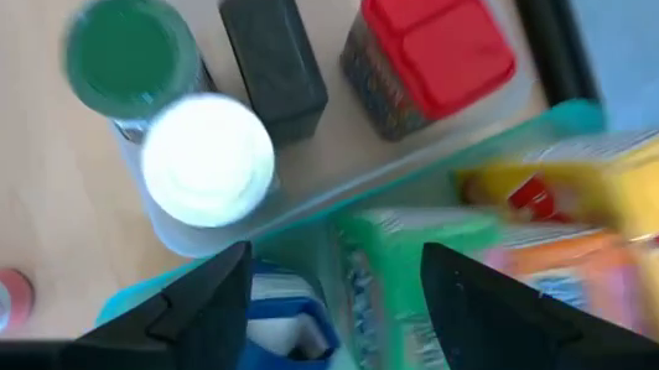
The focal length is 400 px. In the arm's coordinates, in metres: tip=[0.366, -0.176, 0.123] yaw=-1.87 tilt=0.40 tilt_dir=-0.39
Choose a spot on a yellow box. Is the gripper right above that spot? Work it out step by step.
Yellow box: pixel (617, 180)
Spot straight below the gripper: (311, 231)
Offset right in the image ≈ 0.092 m
Offset up in the image ≈ 0.023 m
Image right, in the arm's axes = (cos(yaw), sin(yaw)) = (cos(-1.87), sin(-1.87)) = (-0.295, -0.956)
Image up, in the arm's axes = (-sin(yaw), cos(yaw)) = (0.956, -0.295)
Move = offset right · image right + offset up · image up = 0.092 · (-0.295, -0.956) + 0.023 · (0.956, -0.295) = (-0.005, -0.095) m
Target = tip + move = (0.366, -0.176) + (-0.005, -0.095) = (0.361, -0.271) m
Distance to move = √((-0.005)² + (-0.095)²) = 0.095 m
Lined up (within 0.02 m)? 0.095 ≥ 0.02, so no
